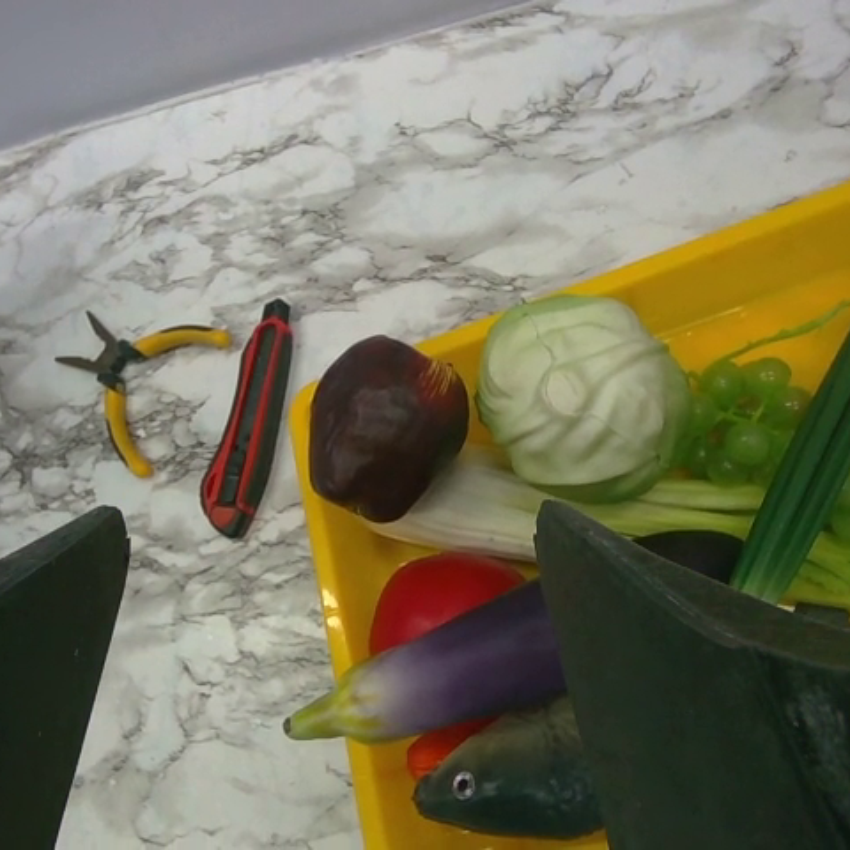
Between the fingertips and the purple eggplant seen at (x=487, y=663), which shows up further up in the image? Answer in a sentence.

The fingertips are further up in the image.

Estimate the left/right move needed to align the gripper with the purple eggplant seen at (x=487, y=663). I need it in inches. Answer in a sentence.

The off-center distance of the purple eggplant seen at (x=487, y=663) from the gripper centerline is 2 inches right.

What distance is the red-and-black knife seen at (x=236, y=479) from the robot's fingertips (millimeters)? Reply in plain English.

Straight-line range from the fingertips to the red-and-black knife seen at (x=236, y=479): 289 millimeters.

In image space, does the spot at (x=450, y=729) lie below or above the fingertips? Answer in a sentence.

The spot at (x=450, y=729) appears below the fingertips in the image.

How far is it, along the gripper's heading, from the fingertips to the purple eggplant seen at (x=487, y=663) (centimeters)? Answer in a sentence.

The approach-axis offset between the TCP and the purple eggplant seen at (x=487, y=663) is 2 centimeters.

